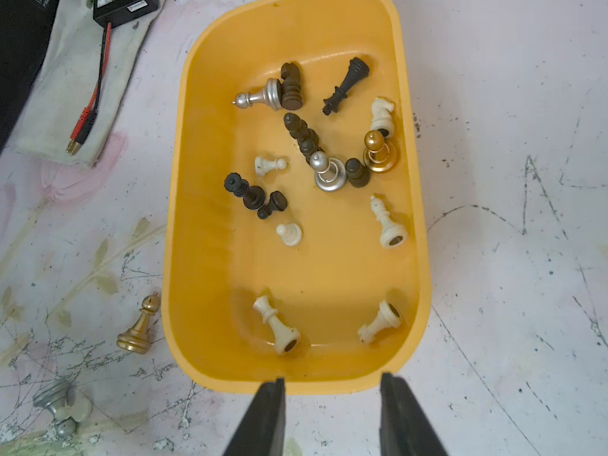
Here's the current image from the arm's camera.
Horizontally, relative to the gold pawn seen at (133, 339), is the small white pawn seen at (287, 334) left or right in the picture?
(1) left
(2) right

(2) right

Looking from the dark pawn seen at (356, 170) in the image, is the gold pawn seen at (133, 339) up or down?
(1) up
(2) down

(2) down

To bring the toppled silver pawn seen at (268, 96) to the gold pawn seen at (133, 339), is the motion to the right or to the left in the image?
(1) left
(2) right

(1) left

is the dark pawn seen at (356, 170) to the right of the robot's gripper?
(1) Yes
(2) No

(1) Yes

